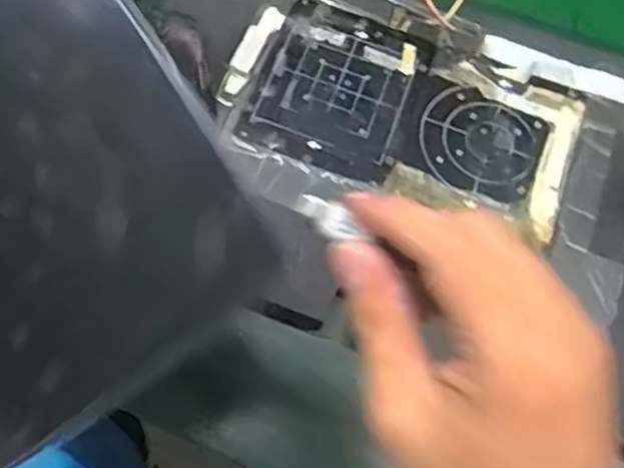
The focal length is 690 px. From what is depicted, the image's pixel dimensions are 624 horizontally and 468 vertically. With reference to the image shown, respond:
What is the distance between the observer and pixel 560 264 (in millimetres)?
447

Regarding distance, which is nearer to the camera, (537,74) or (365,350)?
(365,350)

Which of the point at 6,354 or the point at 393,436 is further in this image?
the point at 6,354

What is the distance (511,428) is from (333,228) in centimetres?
8.6

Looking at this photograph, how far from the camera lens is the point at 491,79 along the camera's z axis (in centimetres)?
49.5

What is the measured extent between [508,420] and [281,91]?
303 mm

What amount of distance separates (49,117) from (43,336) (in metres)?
0.100

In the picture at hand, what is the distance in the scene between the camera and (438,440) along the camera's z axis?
23.4 cm

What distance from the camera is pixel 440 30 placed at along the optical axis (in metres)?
0.506

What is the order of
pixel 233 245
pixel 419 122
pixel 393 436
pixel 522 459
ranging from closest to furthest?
1. pixel 522 459
2. pixel 393 436
3. pixel 233 245
4. pixel 419 122

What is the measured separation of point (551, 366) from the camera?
0.719 ft

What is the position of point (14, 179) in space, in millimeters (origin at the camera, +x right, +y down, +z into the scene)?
(-138, -25, 303)

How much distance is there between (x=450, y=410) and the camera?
0.759ft

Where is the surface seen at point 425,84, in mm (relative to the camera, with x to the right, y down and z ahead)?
(77, -105, 488)

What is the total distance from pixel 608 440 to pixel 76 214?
0.720 ft

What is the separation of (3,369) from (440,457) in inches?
7.25

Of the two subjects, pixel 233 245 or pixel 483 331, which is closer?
pixel 483 331

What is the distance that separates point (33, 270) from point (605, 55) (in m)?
0.427

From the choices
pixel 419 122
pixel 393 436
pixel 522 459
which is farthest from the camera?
pixel 419 122

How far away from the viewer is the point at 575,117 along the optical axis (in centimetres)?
49.1

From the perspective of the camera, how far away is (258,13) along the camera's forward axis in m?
0.490

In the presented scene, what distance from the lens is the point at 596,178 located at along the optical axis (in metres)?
0.474

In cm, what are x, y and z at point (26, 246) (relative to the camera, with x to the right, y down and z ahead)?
(-13.0, 0.5, 29.9)
